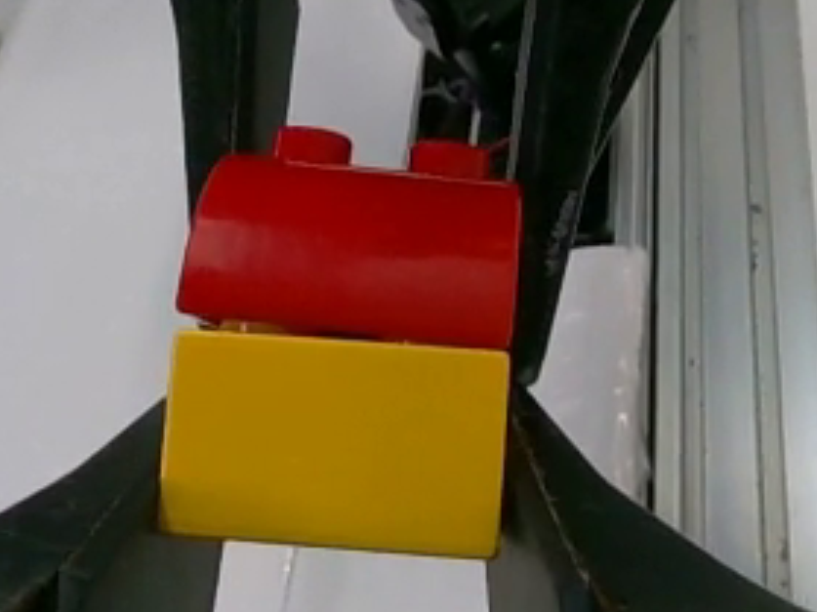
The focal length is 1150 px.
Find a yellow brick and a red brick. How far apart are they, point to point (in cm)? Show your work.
Yellow brick: pixel (335, 437), depth ~ 10.7 cm
Red brick: pixel (349, 244), depth ~ 11.7 cm
Difference across the image ~ 1.8 cm
Depth difference = 11.7 - 10.7 = 1.0 cm
Distance = sqrt(difference across the image**2 + depth difference**2) = sqrt(1.8**2 + 1.0**2) = 2.1 cm
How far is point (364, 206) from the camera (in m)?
0.120
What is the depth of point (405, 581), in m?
0.446
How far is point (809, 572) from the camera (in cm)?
38.0
